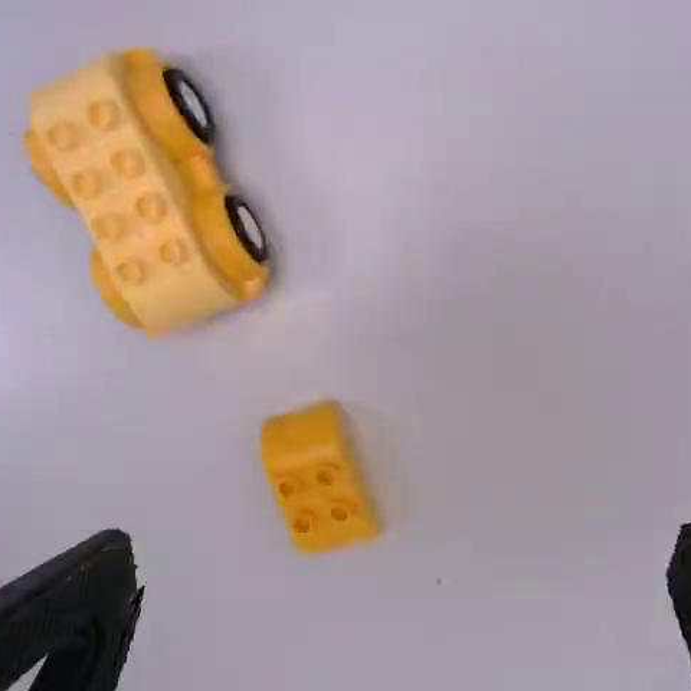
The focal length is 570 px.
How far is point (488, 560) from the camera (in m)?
0.25
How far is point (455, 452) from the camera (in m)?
0.24
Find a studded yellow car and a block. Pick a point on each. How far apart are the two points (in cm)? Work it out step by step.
Studded yellow car: pixel (120, 133), depth: about 18.1 cm
Block: pixel (308, 457), depth: about 21.9 cm
Gap in the image plane: about 12.5 cm
Depth gap = 21.9 - 18.1 = 3.8 cm
Distance = sqrt(gap in the image plane^2 + depth gap^2) = sqrt(12.5^2 + 3.8^2) = 13.1 cm
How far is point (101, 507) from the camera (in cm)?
25.4
